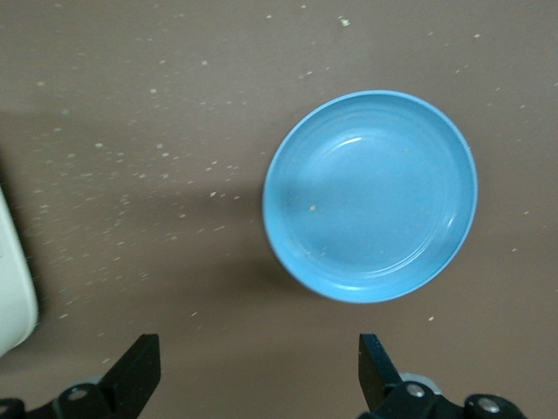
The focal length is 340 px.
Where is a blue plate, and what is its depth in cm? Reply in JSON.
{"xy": [370, 187], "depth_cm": 32.3}
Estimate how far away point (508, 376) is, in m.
0.395
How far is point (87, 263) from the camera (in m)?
0.330
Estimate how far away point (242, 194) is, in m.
0.325
